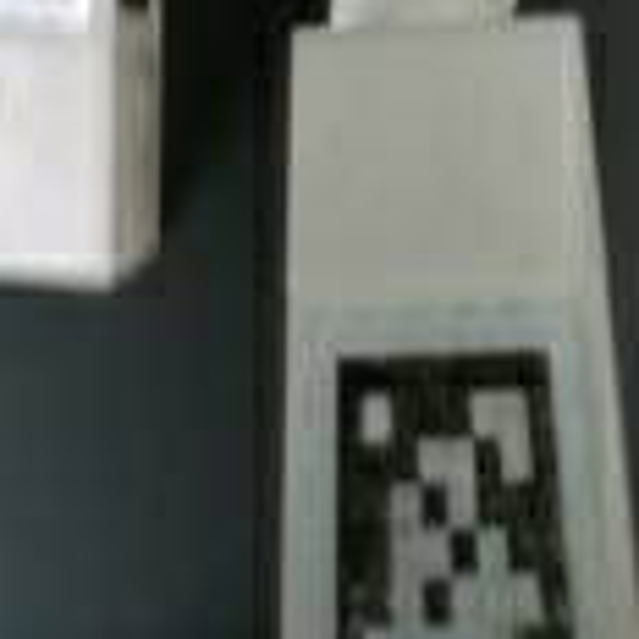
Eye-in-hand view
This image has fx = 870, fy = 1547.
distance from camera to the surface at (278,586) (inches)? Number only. 5.9
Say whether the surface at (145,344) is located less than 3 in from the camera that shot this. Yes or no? No.
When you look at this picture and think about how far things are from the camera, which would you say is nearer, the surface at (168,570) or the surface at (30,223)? surface at (30,223)
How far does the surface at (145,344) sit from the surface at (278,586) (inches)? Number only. 1.2
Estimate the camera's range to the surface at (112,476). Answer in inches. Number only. 5.8
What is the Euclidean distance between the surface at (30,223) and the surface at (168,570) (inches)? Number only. 2.0
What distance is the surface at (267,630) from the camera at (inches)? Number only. 5.9
